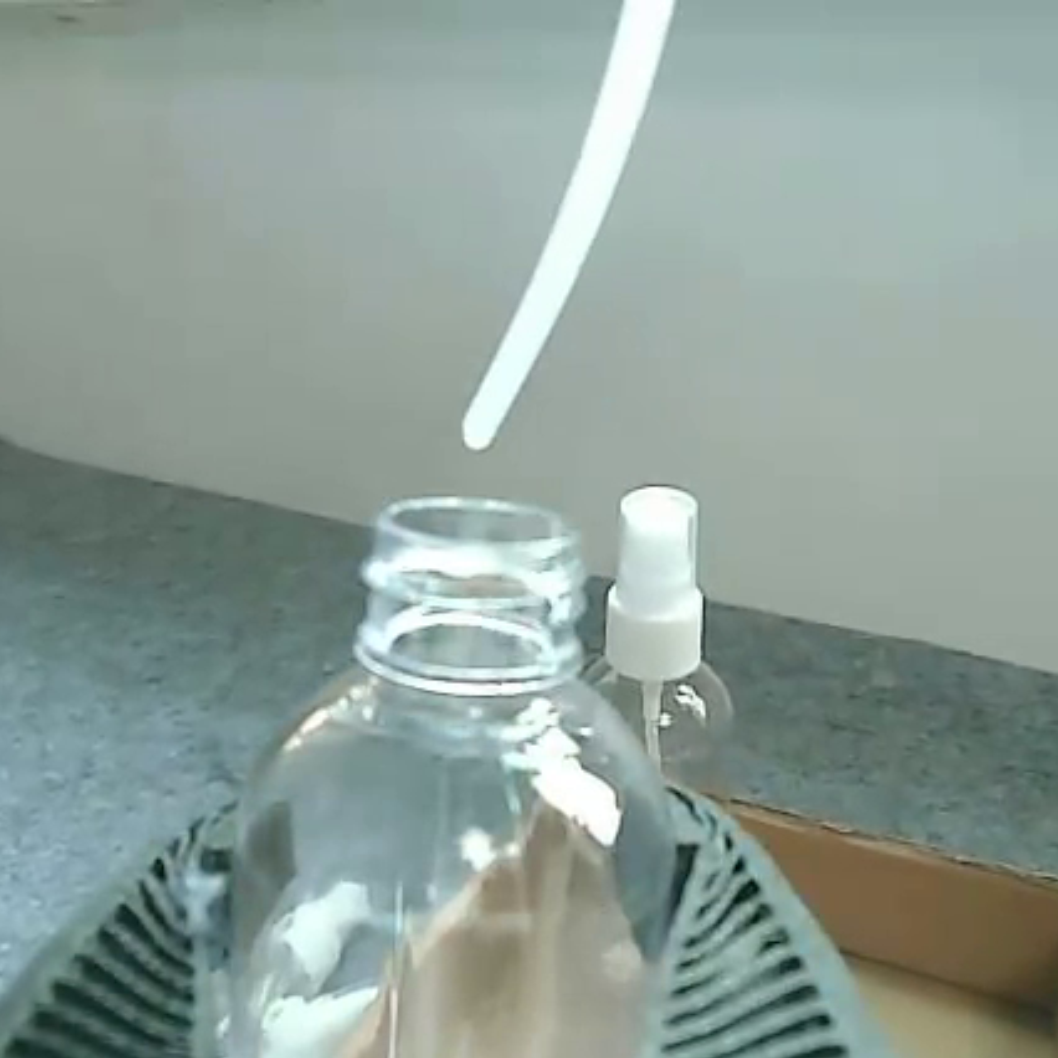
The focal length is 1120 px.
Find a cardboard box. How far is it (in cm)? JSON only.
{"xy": [994, 969], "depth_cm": 29.5}
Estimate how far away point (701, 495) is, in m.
0.478
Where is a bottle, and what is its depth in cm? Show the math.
Position in the image: (458, 751)
Edges: (236, 839), (673, 859)
Size in the image = √((673 - 236)² + (859 - 839)²) = 437 px
True size ≈ 4.1 cm
Distance = focal length × true size / size in the image = 1120 × 4.1 / 437 = 10.5 cm
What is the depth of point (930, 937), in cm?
30.1
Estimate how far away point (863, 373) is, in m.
0.423
